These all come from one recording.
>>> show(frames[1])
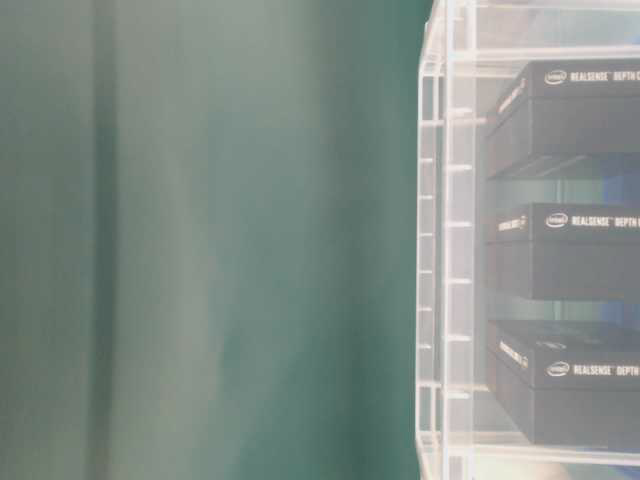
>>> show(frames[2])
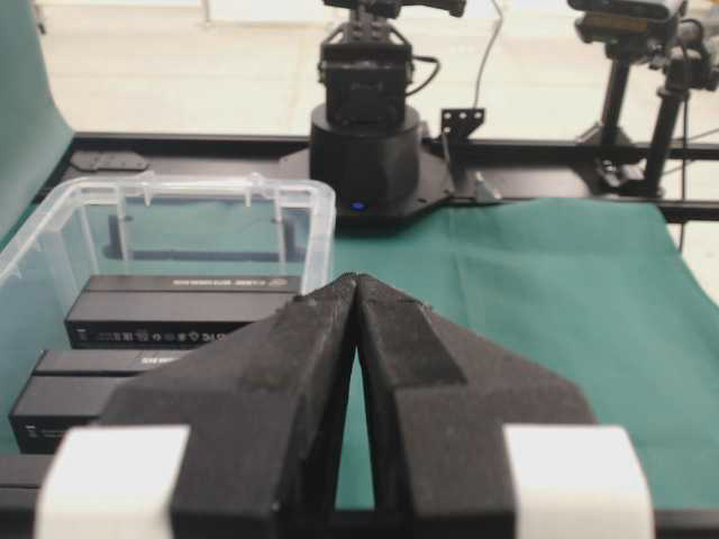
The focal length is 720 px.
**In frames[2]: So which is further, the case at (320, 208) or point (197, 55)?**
point (197, 55)

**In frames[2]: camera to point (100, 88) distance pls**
2.78 m

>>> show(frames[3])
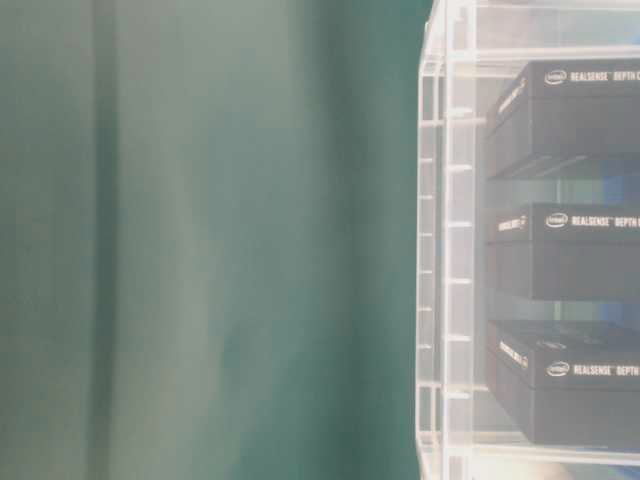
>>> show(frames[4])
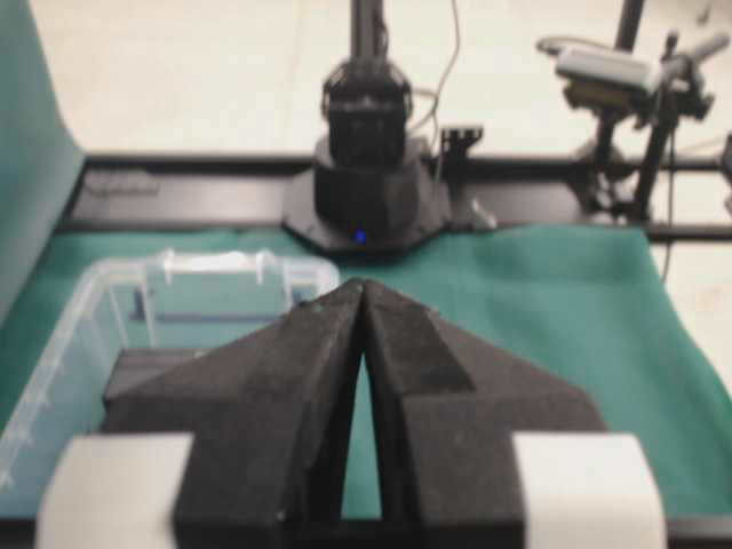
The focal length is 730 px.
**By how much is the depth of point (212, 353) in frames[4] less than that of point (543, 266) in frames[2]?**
0.57 m

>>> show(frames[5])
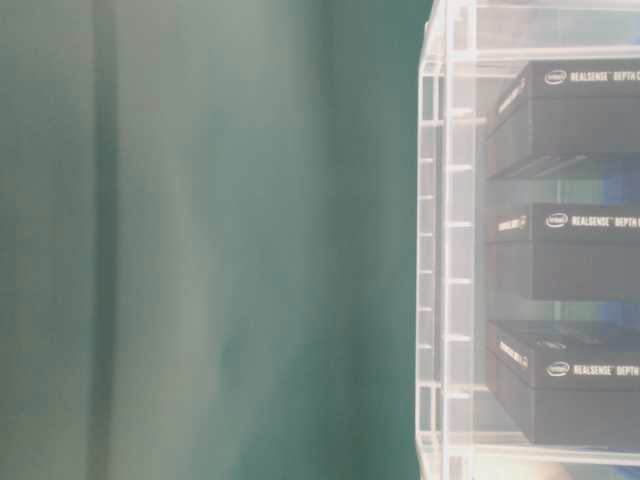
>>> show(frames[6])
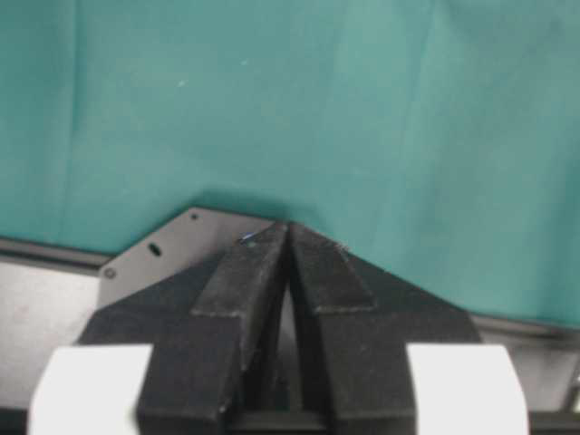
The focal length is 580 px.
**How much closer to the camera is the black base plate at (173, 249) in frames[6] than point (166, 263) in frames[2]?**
0.10 m

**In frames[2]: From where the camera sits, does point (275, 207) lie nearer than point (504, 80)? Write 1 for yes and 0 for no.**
1

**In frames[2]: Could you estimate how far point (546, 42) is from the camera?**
3.32 m

